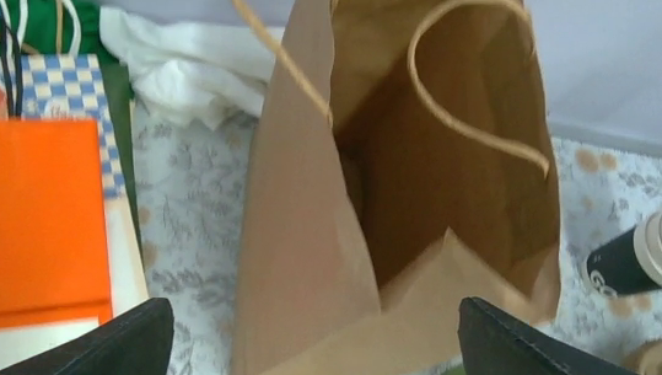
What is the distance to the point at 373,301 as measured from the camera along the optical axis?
0.22 meters

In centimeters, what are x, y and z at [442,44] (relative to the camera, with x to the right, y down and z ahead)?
(8.1, -10.3, 39.5)

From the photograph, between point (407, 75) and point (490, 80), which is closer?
point (490, 80)

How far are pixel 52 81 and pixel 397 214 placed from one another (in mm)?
317

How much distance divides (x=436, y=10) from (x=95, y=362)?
1.142ft

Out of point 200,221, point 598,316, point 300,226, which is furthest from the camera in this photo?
point 598,316

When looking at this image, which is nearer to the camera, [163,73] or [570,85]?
[163,73]

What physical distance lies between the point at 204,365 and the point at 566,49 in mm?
534

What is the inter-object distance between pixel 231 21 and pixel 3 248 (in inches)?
12.75

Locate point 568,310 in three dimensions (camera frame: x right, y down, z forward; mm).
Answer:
(285, 148, 625)

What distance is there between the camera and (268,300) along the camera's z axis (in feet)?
1.16

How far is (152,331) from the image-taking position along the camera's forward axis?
0.13 metres

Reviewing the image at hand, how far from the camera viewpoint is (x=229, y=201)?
0.55 meters

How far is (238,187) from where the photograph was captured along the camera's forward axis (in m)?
0.56

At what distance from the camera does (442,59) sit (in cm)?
39.3

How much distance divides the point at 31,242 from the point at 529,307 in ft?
1.25

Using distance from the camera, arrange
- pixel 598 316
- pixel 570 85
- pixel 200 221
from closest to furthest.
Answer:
1. pixel 200 221
2. pixel 598 316
3. pixel 570 85

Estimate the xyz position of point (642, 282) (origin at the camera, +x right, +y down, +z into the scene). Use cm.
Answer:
(34.7, 10.5, 57.8)

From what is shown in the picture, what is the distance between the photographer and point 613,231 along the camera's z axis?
0.70 metres

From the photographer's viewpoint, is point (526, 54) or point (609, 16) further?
point (609, 16)

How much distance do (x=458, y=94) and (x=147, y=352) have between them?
0.979 feet

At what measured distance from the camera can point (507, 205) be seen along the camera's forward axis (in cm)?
31.3

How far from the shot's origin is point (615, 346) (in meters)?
0.62
